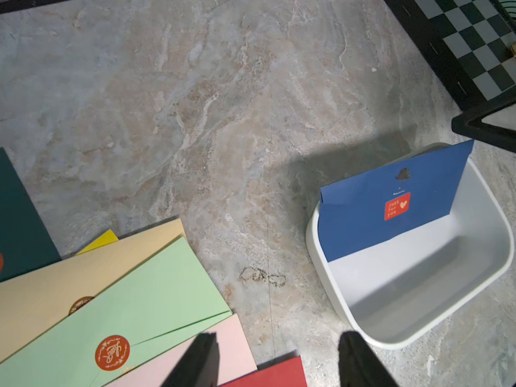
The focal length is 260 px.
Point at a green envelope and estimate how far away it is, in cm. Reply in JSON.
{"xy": [164, 301], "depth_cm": 28.1}
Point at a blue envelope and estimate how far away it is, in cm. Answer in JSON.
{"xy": [383, 202], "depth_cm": 30.6}
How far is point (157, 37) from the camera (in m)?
0.37
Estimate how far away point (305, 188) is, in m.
0.35
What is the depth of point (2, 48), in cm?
32.2
